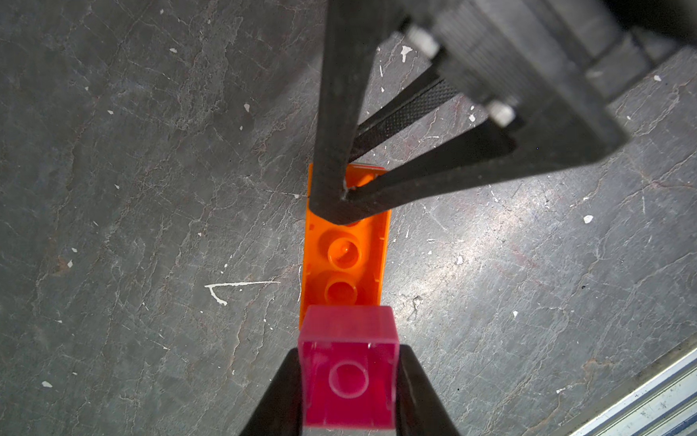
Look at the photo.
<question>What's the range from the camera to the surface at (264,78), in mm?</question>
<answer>212 millimetres</answer>
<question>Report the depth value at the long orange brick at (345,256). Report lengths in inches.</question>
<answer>4.3 inches</answer>
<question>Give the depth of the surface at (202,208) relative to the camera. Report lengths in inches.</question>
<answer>9.2 inches</answer>
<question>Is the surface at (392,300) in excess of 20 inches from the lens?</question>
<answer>nope</answer>
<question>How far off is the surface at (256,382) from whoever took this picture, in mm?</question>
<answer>262 millimetres</answer>
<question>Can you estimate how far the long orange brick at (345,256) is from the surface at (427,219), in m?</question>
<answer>0.139 metres</answer>
